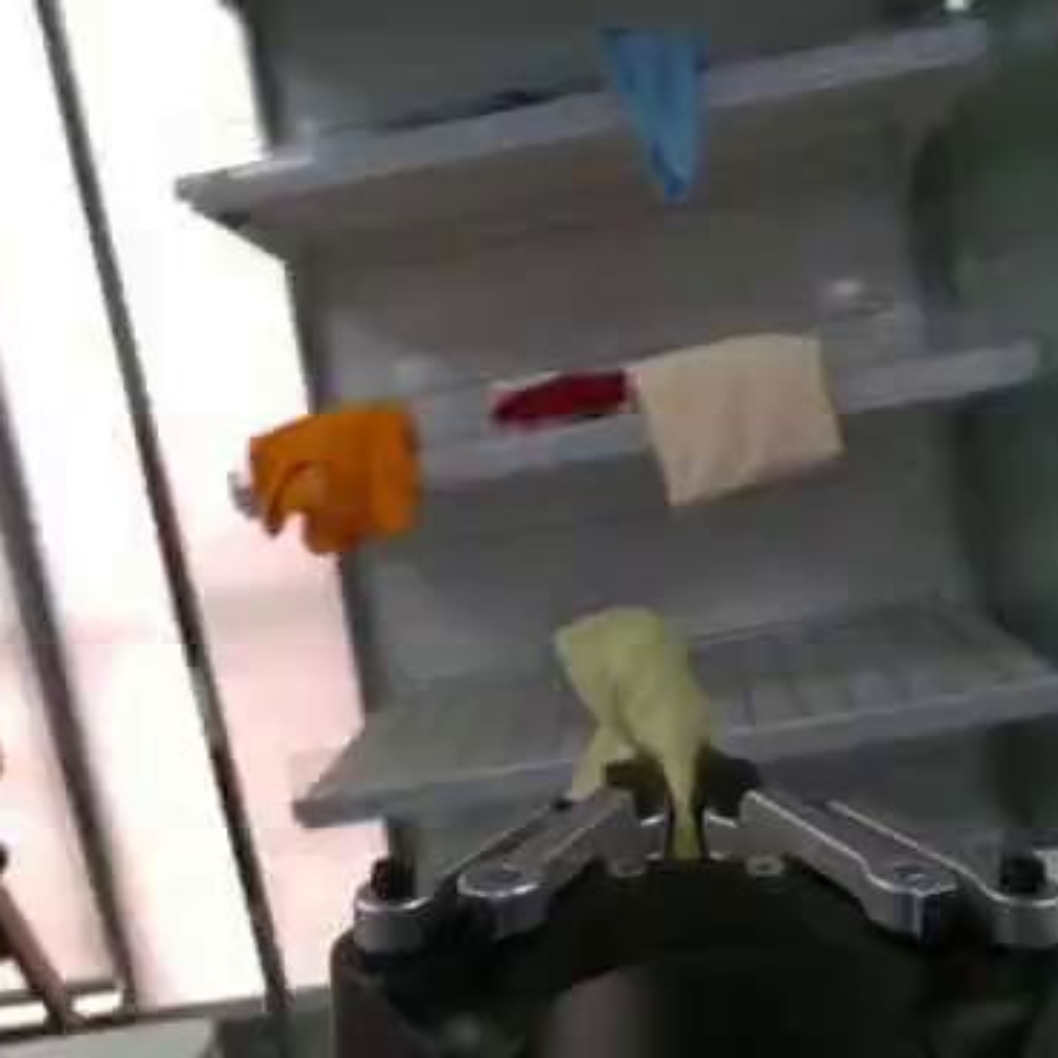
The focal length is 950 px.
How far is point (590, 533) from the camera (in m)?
1.401
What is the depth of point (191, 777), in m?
1.761
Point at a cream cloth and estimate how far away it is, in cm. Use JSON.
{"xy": [737, 406], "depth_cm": 100.9}
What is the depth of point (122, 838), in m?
1.794
